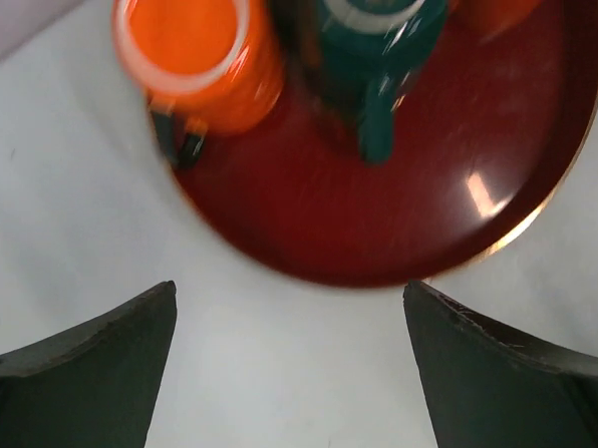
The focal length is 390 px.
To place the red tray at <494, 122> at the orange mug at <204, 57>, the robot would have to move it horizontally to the left in the image.
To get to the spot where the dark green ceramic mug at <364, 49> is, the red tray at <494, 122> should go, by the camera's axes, 11 cm to the left, 1 cm up and 9 cm back.
